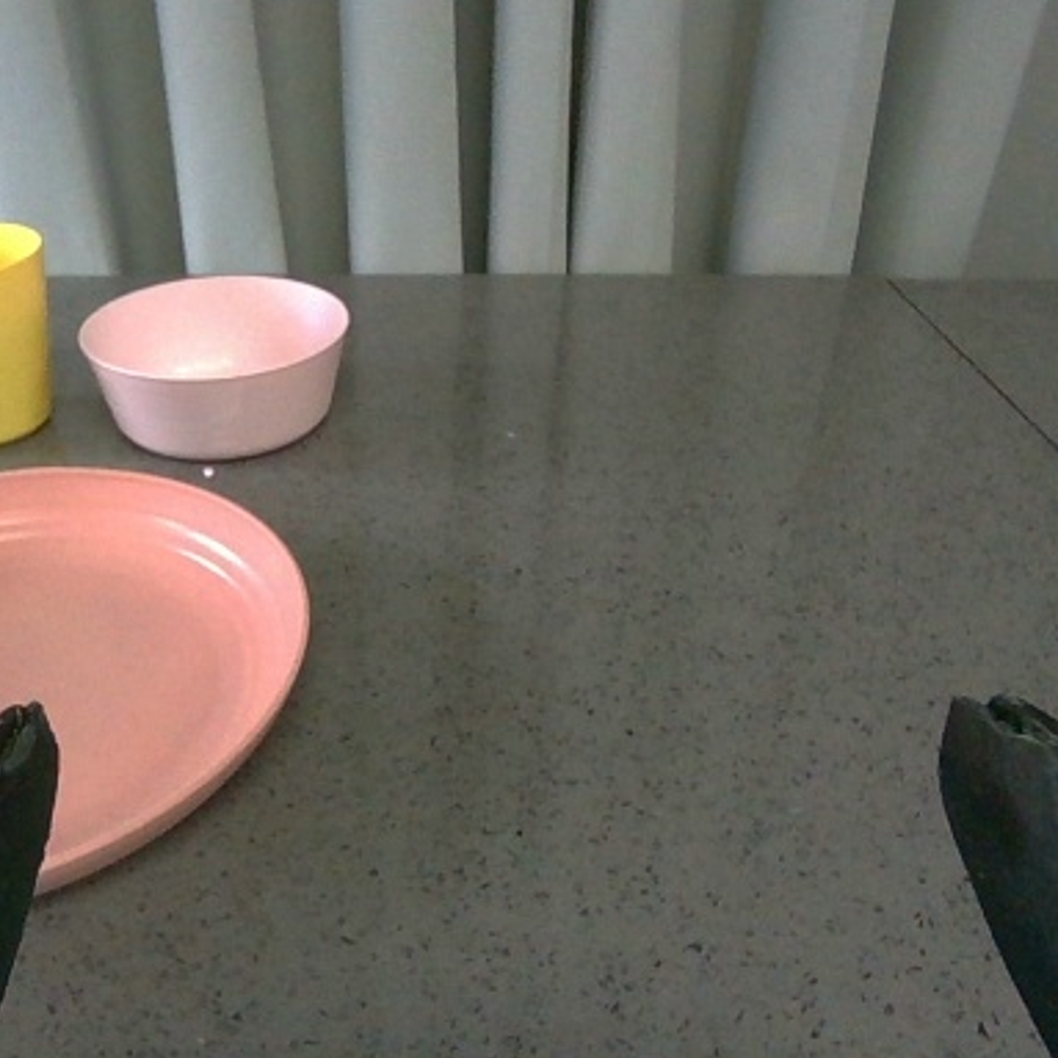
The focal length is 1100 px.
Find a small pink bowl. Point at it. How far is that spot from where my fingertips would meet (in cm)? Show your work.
Where the fingertips would meet: at (463, 727), depth ≈ 10.0 cm
Small pink bowl: at (189, 349), depth ≈ 55.9 cm
Ahead = object depth − fingertip depth = 55.9 − 10.0 = 45.9 cm
Right of the fingertips ≈ -10.3 cm
Down from the fingertips ≈ -8.9 cm
Total distance = √(ahead² + right² + down²) = √(45.9² + (-10.3)² + (-8.9)²) = 47.9 cm
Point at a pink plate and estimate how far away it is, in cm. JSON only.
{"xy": [133, 603], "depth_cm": 38.3}
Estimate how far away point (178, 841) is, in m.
0.299
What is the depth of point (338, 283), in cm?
68.8
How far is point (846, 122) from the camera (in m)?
0.649
